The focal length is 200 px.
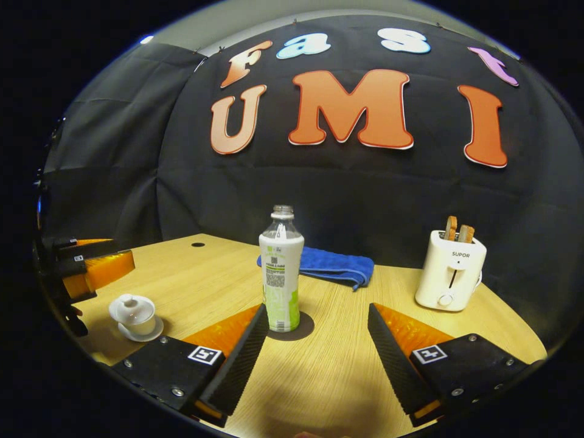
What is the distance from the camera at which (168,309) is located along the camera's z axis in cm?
29.4

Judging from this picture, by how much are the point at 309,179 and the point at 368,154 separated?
19.3 cm

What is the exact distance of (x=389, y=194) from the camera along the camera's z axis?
0.473 m

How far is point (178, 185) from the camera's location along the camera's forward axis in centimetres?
83.3

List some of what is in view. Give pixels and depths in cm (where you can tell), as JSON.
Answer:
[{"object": "coaster", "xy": [300, 331], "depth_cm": 27.1}, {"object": "teacup", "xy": [135, 313]}, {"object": "bottle", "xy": [281, 274], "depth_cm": 24.6}]

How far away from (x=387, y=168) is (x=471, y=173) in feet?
0.818

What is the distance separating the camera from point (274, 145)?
23.91 inches

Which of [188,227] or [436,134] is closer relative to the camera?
[436,134]

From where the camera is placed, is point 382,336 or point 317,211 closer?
point 382,336

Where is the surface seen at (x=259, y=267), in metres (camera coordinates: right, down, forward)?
(-0.096, 0.157, 0.541)

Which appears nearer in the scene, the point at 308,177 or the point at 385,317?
the point at 385,317

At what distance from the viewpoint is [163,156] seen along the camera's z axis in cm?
88.0

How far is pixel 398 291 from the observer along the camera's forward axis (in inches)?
15.19

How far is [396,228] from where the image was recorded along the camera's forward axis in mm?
483

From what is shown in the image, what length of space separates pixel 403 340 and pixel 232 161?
0.760m

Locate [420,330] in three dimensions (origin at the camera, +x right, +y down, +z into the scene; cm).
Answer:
(7.6, 7.8, 8.1)

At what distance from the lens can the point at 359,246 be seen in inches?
21.38

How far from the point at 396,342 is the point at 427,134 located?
0.549 meters
